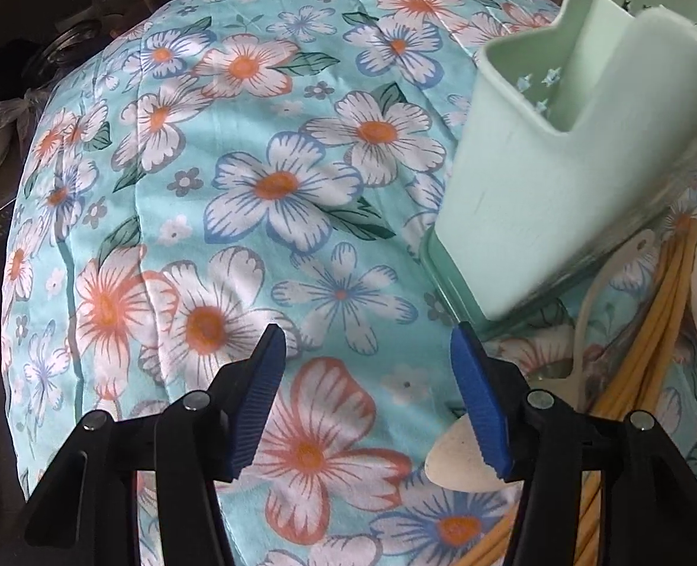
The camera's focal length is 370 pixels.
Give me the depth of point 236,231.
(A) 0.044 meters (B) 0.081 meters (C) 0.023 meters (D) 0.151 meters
D
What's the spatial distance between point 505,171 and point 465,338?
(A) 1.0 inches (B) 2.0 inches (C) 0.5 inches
B
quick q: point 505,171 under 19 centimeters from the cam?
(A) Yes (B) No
A
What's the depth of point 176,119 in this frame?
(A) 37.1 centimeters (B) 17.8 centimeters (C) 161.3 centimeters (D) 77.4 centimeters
B
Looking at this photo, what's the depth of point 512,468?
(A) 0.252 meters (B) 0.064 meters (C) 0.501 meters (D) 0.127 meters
B
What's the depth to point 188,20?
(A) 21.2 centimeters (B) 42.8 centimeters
A
